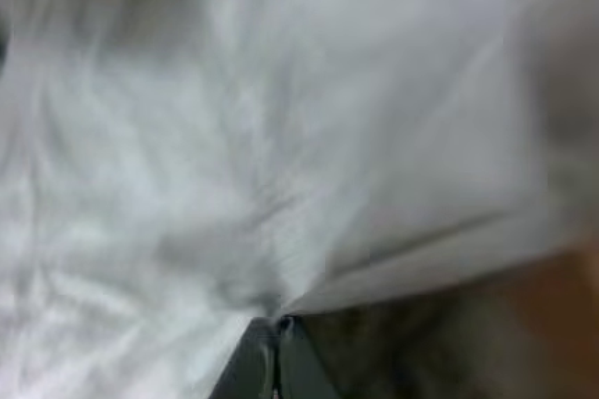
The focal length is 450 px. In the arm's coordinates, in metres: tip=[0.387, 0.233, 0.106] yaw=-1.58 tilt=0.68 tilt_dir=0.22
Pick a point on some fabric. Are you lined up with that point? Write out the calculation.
Fabric: at (288, 125)
Where the gripper would land if lowered straight down: (322, 320)
Offset right in the image: about -0.017 m
Offset up in the image: about 0.094 m
Image right, in the arm's axes = (cos(yaw), sin(yaw)) = (cos(-1.58), sin(-1.58)) = (-0.009, -1.000)
Image up, in the arm's axes = (-sin(yaw), cos(yaw)) = (1.000, -0.009)
Move = offset right * image right + offset up * image up = -0.017 * (-0.009, -1.000) + 0.094 * (1.000, -0.009) = (0.094, 0.016) m
Target = tip + move = (0.387, 0.233) + (0.094, 0.016) = (0.481, 0.249) m
Length of the move = sqrt(0.094^2 + 0.016^2) = 0.095 m
Lined up (within 0.02 m)? 0.095 >= 0.02, so no
